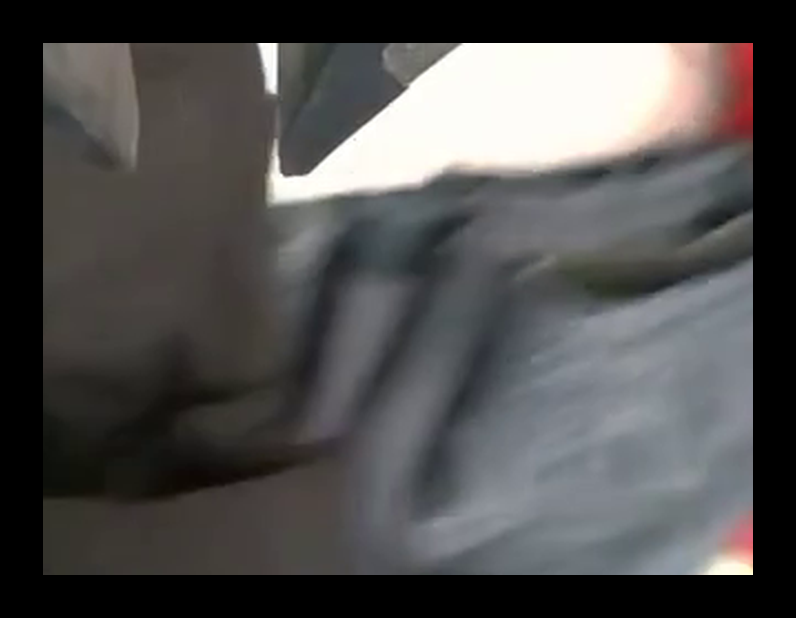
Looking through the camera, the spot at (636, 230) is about 26.7 centimeters away.
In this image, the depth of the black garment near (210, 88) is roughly 21.2 centimeters.
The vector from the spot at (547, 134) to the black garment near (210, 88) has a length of 19.1 centimeters.
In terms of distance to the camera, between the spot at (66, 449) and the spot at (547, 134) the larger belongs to the spot at (547, 134).
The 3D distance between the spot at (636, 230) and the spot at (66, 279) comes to 19.3 centimeters.
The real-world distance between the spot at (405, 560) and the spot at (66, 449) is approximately 13.6 centimeters.
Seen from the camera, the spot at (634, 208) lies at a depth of 26.9 centimeters.
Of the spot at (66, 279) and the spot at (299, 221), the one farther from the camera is the spot at (299, 221).
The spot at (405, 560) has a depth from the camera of 28.1 centimeters.
